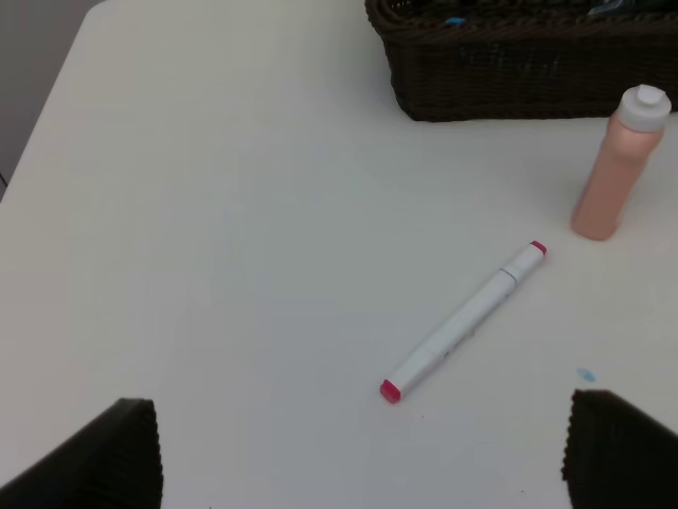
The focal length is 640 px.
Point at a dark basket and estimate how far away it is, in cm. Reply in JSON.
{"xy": [509, 74], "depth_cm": 48.7}
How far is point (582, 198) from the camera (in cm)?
45.8
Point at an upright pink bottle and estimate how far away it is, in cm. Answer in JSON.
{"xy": [617, 171], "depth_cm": 42.0}
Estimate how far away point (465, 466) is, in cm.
37.5
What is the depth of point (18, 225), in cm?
48.5
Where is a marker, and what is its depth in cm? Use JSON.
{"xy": [463, 321], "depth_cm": 42.0}
